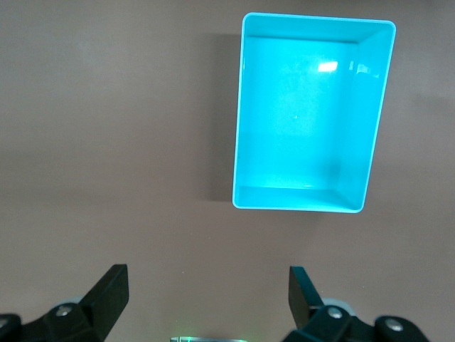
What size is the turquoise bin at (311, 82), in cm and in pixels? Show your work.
Actual span ≈ 32.0 cm
Opposite edges: (308, 210), (319, 17)
Apparent span = √((319 - 308)² + (210 - 17)²) = 193 px
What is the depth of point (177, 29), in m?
0.516
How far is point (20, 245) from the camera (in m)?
0.624
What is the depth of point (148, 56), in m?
0.528
